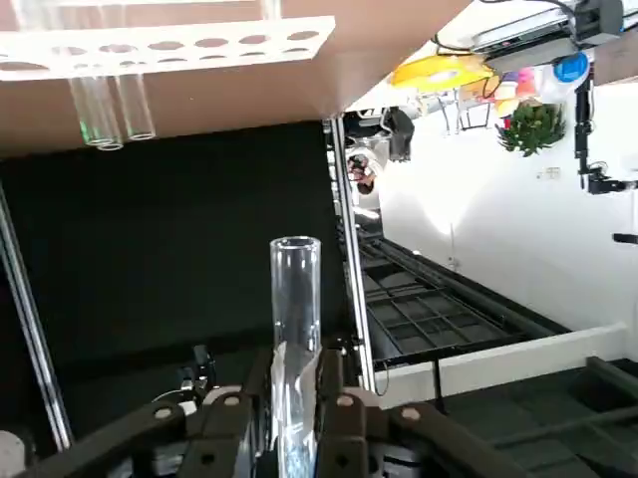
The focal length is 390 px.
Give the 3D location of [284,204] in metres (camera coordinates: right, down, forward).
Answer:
(-0.133, -0.146, 1.424)

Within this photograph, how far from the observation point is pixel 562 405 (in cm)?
338.8

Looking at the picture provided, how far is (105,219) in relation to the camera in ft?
4.371

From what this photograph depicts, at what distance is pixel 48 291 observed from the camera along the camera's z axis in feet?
4.379

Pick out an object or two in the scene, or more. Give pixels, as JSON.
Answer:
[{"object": "clear glass test tube", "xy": [296, 330]}]

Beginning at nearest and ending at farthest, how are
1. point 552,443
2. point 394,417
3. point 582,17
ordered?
point 394,417 → point 582,17 → point 552,443

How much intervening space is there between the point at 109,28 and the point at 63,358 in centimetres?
150.8

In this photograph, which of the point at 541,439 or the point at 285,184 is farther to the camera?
the point at 541,439

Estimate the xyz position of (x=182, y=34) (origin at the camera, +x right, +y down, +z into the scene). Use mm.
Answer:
(-83, -126, 231)

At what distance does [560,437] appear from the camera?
3062 millimetres

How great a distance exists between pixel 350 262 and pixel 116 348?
0.917 meters

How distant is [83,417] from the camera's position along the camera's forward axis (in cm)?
142.4

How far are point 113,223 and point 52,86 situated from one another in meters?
0.833

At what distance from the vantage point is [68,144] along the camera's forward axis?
114.2 centimetres

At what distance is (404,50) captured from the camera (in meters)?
0.657

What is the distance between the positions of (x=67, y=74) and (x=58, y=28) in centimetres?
6.0

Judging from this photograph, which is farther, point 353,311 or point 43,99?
point 353,311

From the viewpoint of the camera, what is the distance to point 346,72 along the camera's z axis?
29.84 inches
